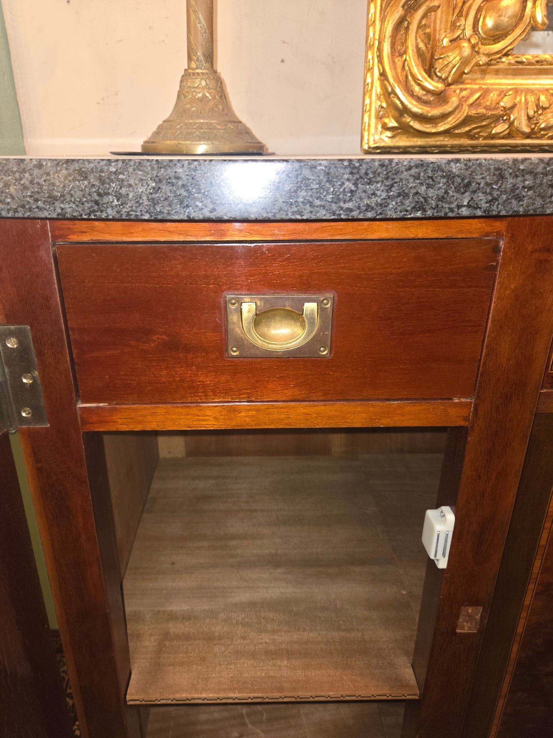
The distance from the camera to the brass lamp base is 60.4 centimeters.
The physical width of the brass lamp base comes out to 10.5 centimeters.
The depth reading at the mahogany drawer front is 46.9 centimeters.
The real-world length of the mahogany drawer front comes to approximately 32.8 centimeters.
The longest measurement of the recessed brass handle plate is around 8.3 centimeters.
